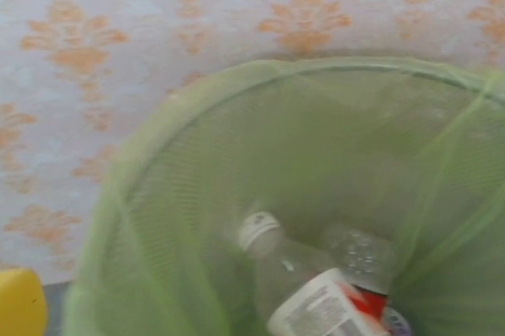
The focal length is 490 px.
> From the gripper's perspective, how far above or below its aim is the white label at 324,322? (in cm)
15.8 cm down.
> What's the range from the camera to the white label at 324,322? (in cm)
Roughly 27.7 cm.
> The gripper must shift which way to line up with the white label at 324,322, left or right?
Right.
